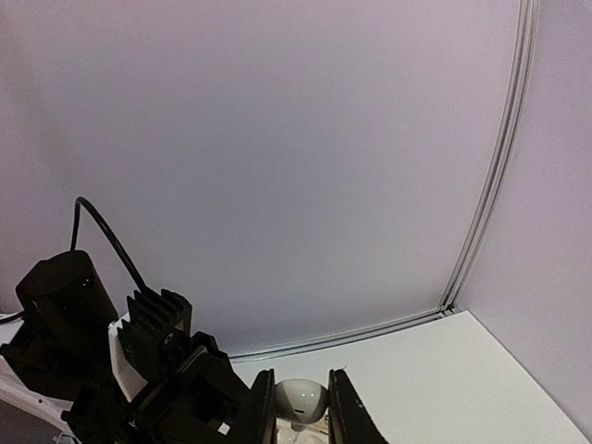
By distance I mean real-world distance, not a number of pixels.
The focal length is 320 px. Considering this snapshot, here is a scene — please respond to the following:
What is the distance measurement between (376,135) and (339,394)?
46.3 cm

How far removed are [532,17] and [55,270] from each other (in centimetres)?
84.4

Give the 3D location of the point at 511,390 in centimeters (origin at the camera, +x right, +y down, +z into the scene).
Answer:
(43.5, 34.3, 47.3)

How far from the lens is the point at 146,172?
39.9 cm

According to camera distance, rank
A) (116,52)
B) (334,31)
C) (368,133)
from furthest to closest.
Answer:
(368,133)
(334,31)
(116,52)

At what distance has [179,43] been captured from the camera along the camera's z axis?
33.5cm

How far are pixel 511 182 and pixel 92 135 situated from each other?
0.77 metres

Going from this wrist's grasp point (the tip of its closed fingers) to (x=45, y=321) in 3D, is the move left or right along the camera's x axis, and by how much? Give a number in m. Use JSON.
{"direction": "left", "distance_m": 0.175}

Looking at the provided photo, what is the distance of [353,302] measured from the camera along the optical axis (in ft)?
2.12

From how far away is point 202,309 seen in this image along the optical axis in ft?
1.74

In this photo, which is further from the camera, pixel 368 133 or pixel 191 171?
pixel 368 133

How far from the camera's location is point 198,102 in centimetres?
37.9

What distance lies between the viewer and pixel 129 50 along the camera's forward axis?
318mm

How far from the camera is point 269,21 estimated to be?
0.35 m

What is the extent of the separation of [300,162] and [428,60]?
279mm

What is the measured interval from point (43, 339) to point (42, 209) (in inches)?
10.94

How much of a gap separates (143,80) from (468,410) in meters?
0.73

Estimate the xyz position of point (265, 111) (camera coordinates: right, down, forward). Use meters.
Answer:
(-0.044, -0.150, 0.413)

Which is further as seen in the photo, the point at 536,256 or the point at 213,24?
the point at 536,256

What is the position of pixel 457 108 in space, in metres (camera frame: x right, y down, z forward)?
(0.295, -0.208, 0.507)

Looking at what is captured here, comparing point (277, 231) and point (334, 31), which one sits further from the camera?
point (277, 231)

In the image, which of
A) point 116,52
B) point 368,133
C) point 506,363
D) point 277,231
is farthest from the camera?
point 506,363

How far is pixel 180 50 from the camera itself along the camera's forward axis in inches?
13.38

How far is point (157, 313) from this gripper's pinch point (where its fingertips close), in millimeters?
72

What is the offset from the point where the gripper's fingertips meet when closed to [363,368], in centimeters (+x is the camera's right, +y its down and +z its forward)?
(12.1, 22.2, 44.5)

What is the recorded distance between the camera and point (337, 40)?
39.3cm

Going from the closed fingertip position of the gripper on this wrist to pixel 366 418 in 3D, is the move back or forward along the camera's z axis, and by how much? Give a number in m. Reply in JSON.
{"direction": "back", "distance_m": 0.029}
